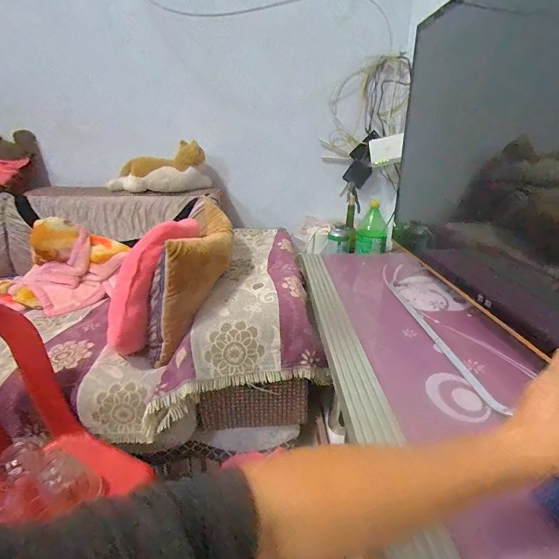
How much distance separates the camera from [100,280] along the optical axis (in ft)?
3.790

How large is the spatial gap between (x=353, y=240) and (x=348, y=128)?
559 mm

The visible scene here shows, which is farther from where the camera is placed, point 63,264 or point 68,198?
point 68,198

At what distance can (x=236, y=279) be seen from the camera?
931 millimetres

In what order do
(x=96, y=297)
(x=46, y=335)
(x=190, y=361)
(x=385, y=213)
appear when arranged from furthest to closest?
(x=385, y=213) > (x=96, y=297) > (x=46, y=335) > (x=190, y=361)

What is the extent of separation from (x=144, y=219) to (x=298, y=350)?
824mm

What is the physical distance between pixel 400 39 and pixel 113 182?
123.5 centimetres

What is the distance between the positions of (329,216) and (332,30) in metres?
0.714

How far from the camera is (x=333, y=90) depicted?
1340 millimetres

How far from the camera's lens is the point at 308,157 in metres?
1.475

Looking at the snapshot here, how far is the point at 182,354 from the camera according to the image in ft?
2.373

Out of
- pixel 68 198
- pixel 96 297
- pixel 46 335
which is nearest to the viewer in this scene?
pixel 46 335

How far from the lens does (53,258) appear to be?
113.0 cm

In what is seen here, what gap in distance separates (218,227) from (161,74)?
2.136 ft

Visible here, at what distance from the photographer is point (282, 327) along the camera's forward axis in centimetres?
75.4

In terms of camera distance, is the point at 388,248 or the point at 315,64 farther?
the point at 315,64

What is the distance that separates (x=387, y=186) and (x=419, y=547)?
1.364 meters

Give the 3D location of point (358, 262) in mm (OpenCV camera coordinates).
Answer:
(272, -59, 1156)

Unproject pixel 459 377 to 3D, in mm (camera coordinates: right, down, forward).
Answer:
(279, 152, 519)

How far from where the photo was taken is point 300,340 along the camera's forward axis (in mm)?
755

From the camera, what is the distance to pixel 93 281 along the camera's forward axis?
1150mm

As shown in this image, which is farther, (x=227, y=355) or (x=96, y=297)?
(x=96, y=297)

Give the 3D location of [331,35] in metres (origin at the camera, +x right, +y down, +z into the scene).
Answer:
(0.194, -0.919, 1.258)
